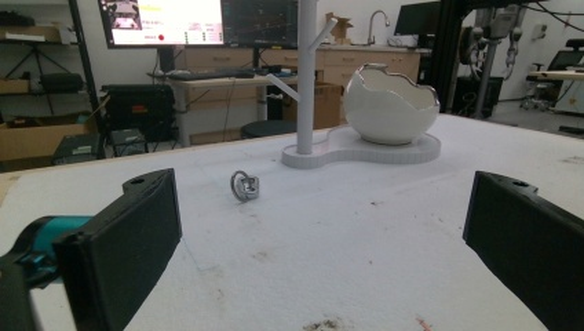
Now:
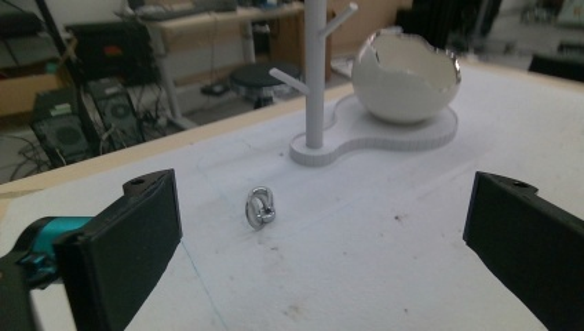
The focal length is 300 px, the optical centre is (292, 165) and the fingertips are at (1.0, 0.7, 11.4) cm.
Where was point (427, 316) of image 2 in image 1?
[391, 267]
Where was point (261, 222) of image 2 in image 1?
[245, 197]
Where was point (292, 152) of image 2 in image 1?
[284, 157]
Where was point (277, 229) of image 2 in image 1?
[259, 204]
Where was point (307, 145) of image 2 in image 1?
[298, 152]
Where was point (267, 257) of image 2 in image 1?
[245, 220]
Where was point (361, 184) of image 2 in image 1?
[344, 181]
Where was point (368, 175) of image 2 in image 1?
[351, 176]
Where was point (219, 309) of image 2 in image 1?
[192, 250]
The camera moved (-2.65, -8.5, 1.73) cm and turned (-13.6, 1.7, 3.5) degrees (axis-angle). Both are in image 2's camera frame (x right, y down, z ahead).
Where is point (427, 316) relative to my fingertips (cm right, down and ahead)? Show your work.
In image 1: (391, 267)
Lens distortion: small
With the camera's turn undone = (391, 267) rotated by (13.6, -1.7, -3.5) degrees = (380, 186)
Shift in y = 186 - 316 = -130 px
Pixels from centre = 186 - 165 = 21 px
Depth = (focal length * move down - pixels from centre * move ahead) / shift = (300 * (-8.5) - 21 * 1.73) / (-130) = (-2550 - 36.33) / (-130) = -2586.33 / (-130) = 19.9 cm
Right of the camera ≈ 9.1 cm
Down from the camera ≈ 10.1 cm
Offset = (right, down, depth) - fingertips = (9.1, 10.1, 19.9) - (1.0, 0.7, 11.4) = (8.1, 9.4, 8.5) cm
Is that point where the fingertips would close? no
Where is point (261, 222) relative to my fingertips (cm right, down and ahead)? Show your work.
In image 1: (245, 197)
Lens distortion: small
With the camera's turn undone = (245, 197) rotated by (13.6, -1.7, -3.5) degrees = (236, 129)
Shift in y = 129 - 222 = -93 px
Pixels from centre = 129 - 165 = -36 px
Depth = (focal length * move down - pixels from centre * move ahead) / shift = (300 * (-8.5) - (-36) * 1.73) / (-93) = (-2550 - (-62.28)) / (-93) = -2487.72 / (-93) = 26.7 cm
Right of the camera = (x - centre x) * depth / focal length = (261 - 292) * 26.7 / 300 = -2.8 cm
Down from the camera = (y - centre y) * depth / focal length = (222 - 165) * 26.7 / 300 = 5.1 cm
Offset = (right, down, depth) - fingertips = (-2.8, 5.1, 26.7) - (1.0, 0.7, 11.4) = (-3.8, 4.4, 15.3) cm
Is that point where the fingertips would close? no
